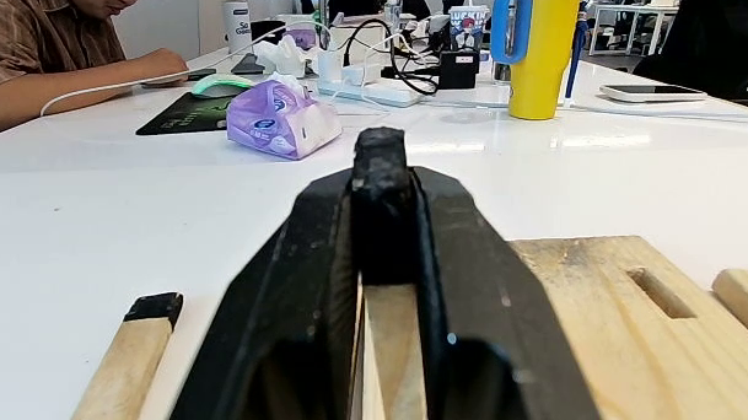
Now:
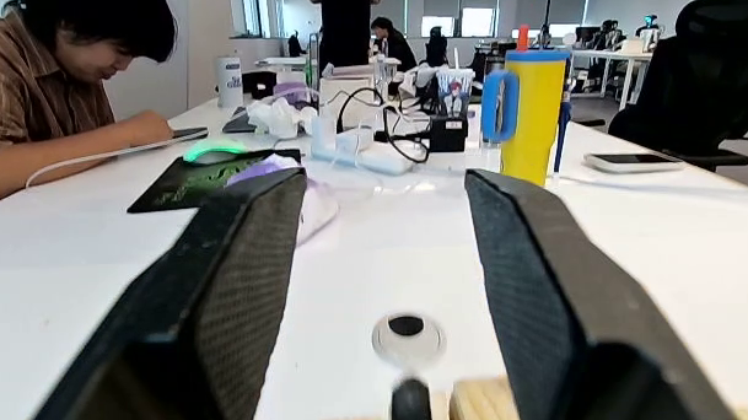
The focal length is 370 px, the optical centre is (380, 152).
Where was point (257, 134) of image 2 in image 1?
[265, 75]
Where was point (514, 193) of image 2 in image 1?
on the gripper
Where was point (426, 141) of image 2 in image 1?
[436, 78]
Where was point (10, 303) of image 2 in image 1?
[21, 198]
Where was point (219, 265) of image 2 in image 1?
on the gripper
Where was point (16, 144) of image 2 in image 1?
[29, 74]
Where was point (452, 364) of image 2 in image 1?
hidden
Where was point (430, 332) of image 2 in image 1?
hidden
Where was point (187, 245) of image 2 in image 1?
on the gripper
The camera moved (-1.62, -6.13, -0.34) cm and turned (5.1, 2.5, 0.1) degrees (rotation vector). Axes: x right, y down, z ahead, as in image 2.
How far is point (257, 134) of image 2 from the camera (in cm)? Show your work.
In image 1: (265, 75)
Lens distortion: small
Corrected for the turn = (265, 75) rotated by (-5.1, -2.5, -0.1) degrees = (249, 108)
Disparity in y = 108 - 134 = -26 px
Pixels from centre = 108 - 152 = -44 px
Depth = (focal length * move down - pixels from centre * move ahead) / disparity = (370 * (-6.13) - (-44) * (-0.34)) / (-26) = (-2268.1 - 14.96) / (-26) = -2283.06 / (-26) = 87.8 cm
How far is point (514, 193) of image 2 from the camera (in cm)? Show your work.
In image 1: it moves with the camera, so can't triangulate
Estimated depth: about 7.5 cm
